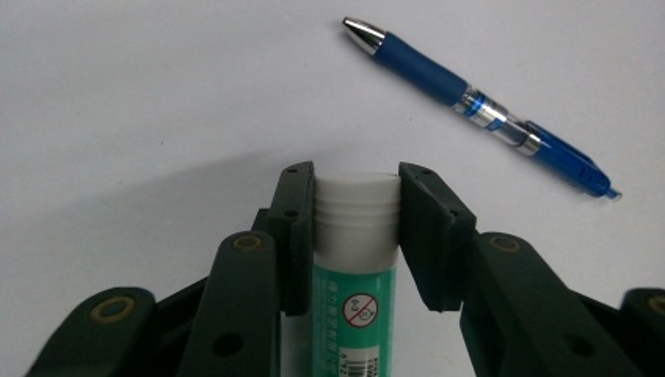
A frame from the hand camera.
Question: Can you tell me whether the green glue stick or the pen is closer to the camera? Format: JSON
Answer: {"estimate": "green glue stick"}

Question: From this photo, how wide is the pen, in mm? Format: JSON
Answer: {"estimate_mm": 10}

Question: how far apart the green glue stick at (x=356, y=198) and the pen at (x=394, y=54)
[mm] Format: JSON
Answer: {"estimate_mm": 66}

